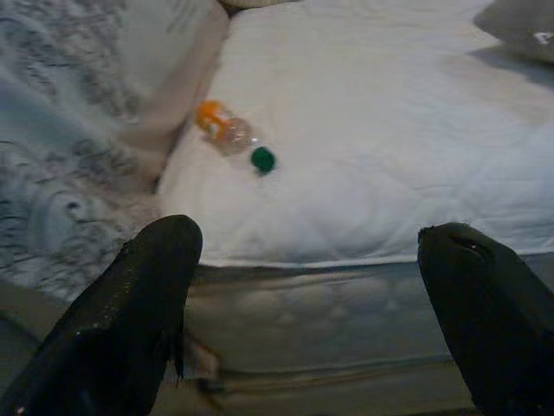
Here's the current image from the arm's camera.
In this image, the depth of the spot at pixel (341, 133) is roughly 518 millimeters.
The depth of the spot at pixel (488, 99) is 510 millimeters.
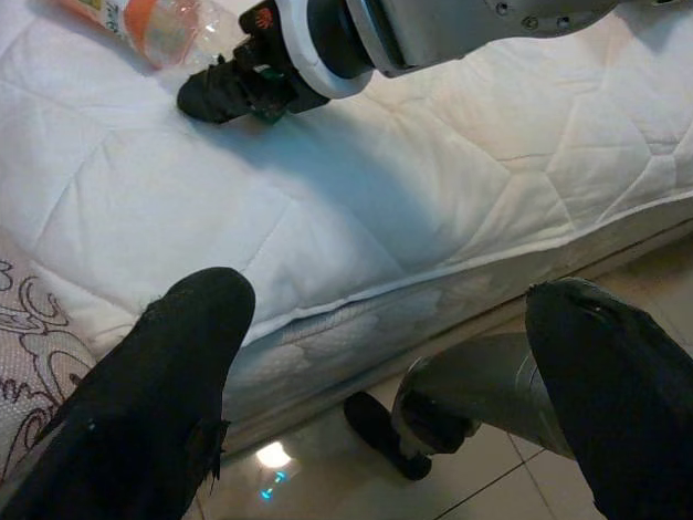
In this image, the depth of the spot at pixel (586, 194) is roughly 391 millimeters.
The depth of the spot at pixel (520, 494) is 826 millimeters.
